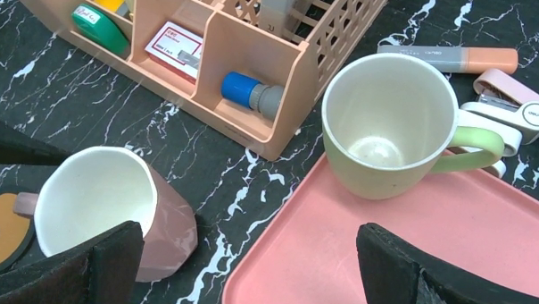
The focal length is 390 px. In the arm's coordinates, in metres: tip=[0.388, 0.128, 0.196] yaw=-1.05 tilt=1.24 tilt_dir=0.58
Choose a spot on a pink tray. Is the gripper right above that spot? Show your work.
Pink tray: at (465, 216)
Spot straight below the gripper: (293, 283)
Gap right in the image: about 0.139 m
Gap up in the image: about 0.048 m
Image right, in the arm's axes = (cos(yaw), sin(yaw)) = (cos(-1.05), sin(-1.05)) = (0.498, -0.867)
Image up, in the arm's axes = (-sin(yaw), cos(yaw)) = (0.867, 0.498)
Move = gap right * image right + gap up * image up = 0.139 * (0.498, -0.867) + 0.048 * (0.867, 0.498) = (0.111, -0.097) m
Goal = tip + move = (0.388, 0.128) + (0.111, -0.097) = (0.499, 0.031) m
Distance to move = sqrt(0.111^2 + (-0.097)^2) = 0.147 m
Lined up (within 0.02 m)? 0.147 >= 0.02, so no
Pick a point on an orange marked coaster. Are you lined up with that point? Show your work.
Orange marked coaster: at (0, 232)
Spot straight below the gripper: (293, 283)
Gap right in the image: about -0.284 m
Gap up in the image: about 0.055 m
Image right, in the arm's axes = (cos(yaw), sin(yaw)) = (cos(-1.05), sin(-1.05)) = (0.498, -0.867)
Image up, in the arm's axes = (-sin(yaw), cos(yaw)) = (0.867, 0.498)
Move = gap right * image right + gap up * image up = -0.284 * (0.498, -0.867) + 0.055 * (0.867, 0.498) = (-0.094, 0.274) m
Goal = tip + move = (0.388, 0.128) + (-0.094, 0.274) = (0.294, 0.402) m
Distance to move = sqrt((-0.094)^2 + 0.274^2) = 0.290 m
Lined up (within 0.02 m)? 0.290 >= 0.02, so no
